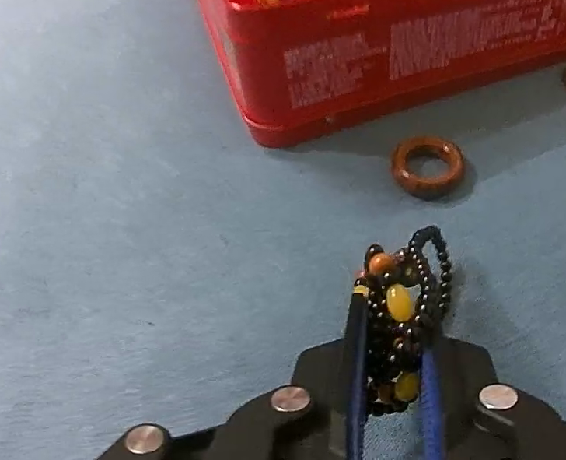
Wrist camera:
Please report the distance between the lens and point (x=285, y=64). Answer in a sentence. It's 16.7 centimetres away.
How far back from the lens is point (x=534, y=70)? Answer in a sentence. Point (x=534, y=70) sits about 20.8 centimetres away.
Is point (x=482, y=103) or is point (x=562, y=328) the farther one from the camera? Answer in a sentence. It would be point (x=482, y=103).
Does the gap between the lens and point (x=256, y=377) exceed 10 centimetres? True or false? true
I want to know how far point (x=557, y=223) is from the camera. Tell me briefly. Roughly 15.9 centimetres from the viewpoint.
What's the camera depth reading for point (x=443, y=255)? Tell me briefly. Roughly 14.4 centimetres.
What distance separates point (x=557, y=223) from point (x=562, y=328)? Tell me briefly. 4.4 centimetres or so.
